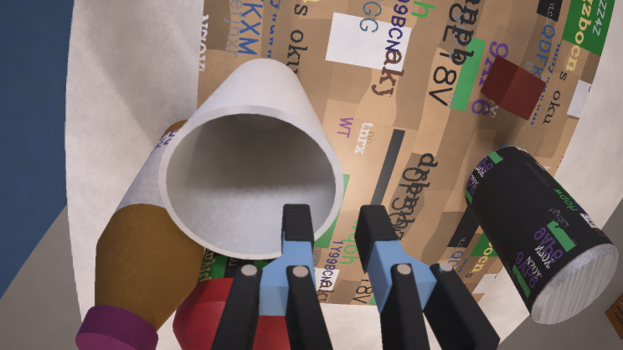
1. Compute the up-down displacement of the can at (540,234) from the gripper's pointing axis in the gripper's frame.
The can at (540,234) is 2.8 centimeters down.
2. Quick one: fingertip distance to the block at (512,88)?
14.8 centimeters, roughly.
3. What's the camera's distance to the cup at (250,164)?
Its depth is about 20.1 centimeters.
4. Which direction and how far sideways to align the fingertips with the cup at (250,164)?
3.6 centimeters to the left, roughly.
